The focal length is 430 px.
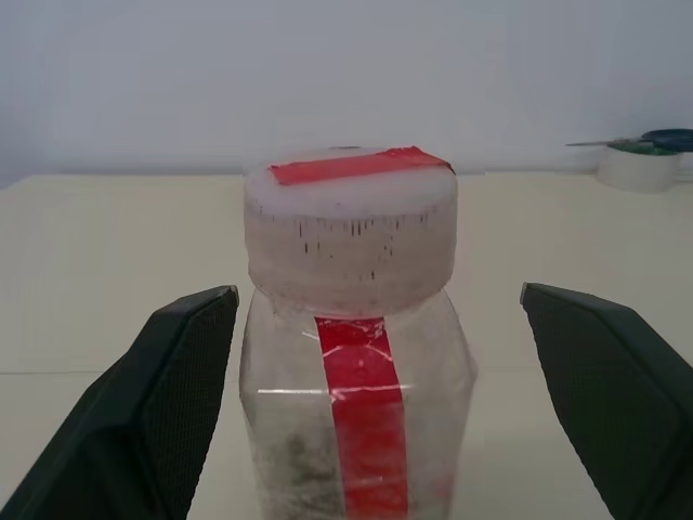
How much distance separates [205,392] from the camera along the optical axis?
0.077m

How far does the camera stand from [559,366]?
0.086 metres

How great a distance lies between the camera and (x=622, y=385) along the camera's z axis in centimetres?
6.7

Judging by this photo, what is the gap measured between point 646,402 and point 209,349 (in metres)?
0.072

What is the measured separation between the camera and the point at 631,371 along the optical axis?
0.212 ft

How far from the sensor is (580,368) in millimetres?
78

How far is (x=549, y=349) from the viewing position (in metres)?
0.090

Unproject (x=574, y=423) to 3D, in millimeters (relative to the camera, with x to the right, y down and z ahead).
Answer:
(43, 30, 80)

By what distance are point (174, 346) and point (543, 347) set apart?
7.5 centimetres

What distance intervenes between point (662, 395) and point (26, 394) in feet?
0.956

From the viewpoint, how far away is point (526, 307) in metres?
0.098

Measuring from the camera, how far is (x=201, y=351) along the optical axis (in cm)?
7.7

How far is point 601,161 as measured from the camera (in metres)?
0.545

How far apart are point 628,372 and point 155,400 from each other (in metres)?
0.071

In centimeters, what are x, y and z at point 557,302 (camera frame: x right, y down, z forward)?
(4.3, 0.8, 8.6)

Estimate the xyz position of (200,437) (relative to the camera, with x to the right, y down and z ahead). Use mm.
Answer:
(-26, 31, 74)
